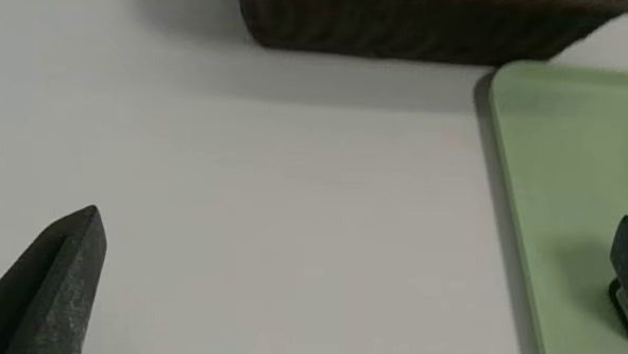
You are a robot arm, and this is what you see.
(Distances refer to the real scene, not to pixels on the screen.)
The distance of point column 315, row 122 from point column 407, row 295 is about 14 cm.
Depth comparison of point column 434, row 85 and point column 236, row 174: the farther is point column 434, row 85.
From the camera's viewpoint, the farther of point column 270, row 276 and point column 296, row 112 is point column 296, row 112.
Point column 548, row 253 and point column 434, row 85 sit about 15 cm from each other.
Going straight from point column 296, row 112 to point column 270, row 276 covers 13 cm.
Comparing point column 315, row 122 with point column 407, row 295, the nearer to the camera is point column 407, row 295.
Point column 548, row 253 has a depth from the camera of 43 cm.
